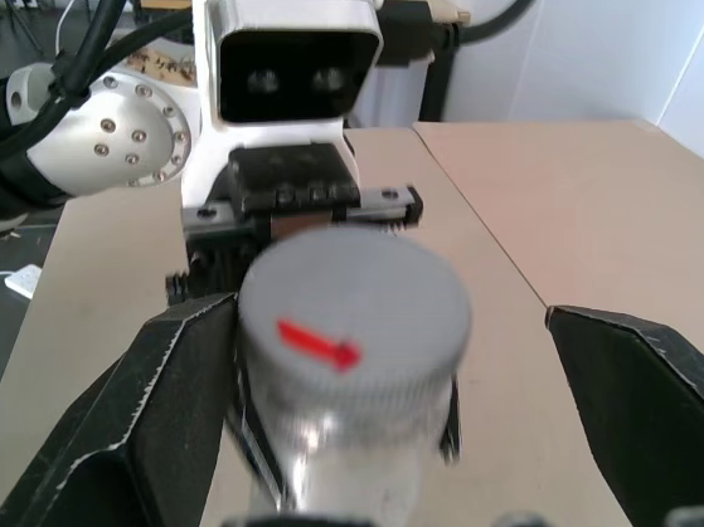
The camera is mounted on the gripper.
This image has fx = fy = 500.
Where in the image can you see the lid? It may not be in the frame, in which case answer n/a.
(357, 312)
